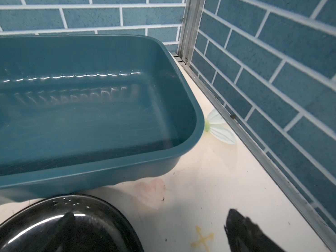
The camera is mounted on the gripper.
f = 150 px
Prompt: Find the distance between the dark teal plastic bin at (60, 112) and the camera.
Response: 23.6 cm

Prompt: Looking at the image, how far left or right of the fingertips is the dark teal plastic bin at (60, 112)?
Response: 13.4 cm to the left

Prompt: Along the tool's up/down axis, how far is the dark teal plastic bin at (60, 112) from the gripper's pointing line?
Response: 0.6 cm up

